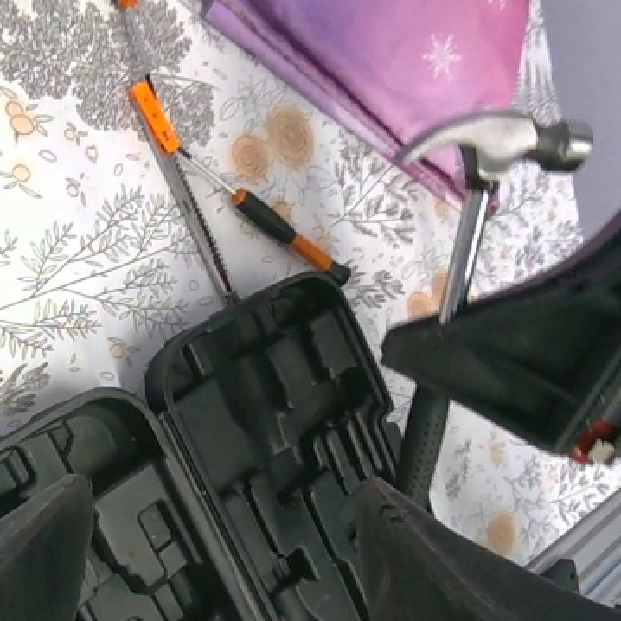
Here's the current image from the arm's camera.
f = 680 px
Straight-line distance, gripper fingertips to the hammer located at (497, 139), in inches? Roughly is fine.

7 in

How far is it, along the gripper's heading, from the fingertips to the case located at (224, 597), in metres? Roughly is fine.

0.06 m

